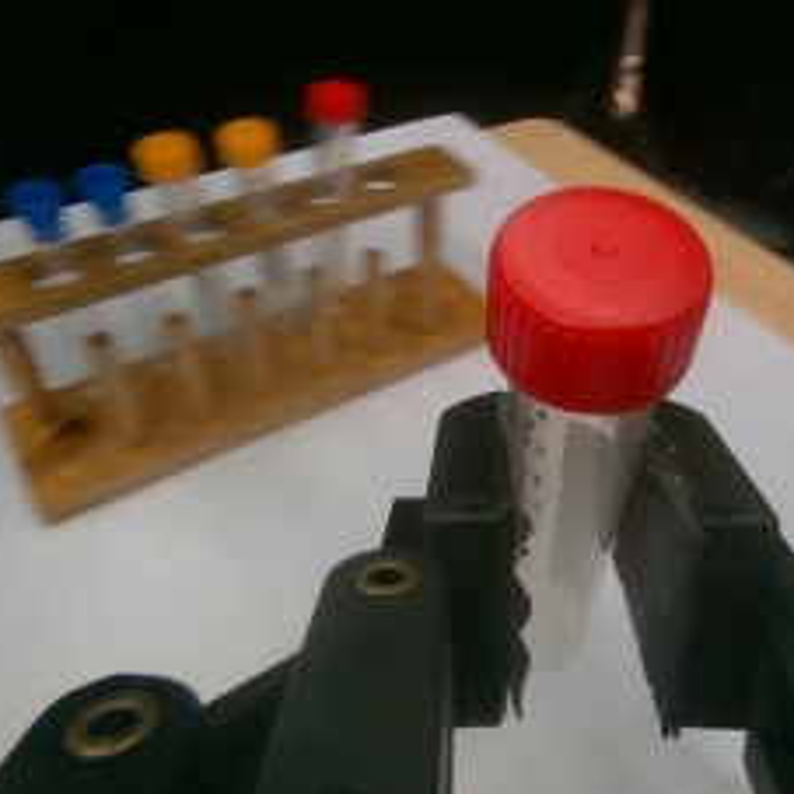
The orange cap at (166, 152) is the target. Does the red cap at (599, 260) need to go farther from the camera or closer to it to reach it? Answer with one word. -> farther
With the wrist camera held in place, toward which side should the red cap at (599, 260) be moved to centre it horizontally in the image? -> left
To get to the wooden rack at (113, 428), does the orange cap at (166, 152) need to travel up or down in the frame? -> down
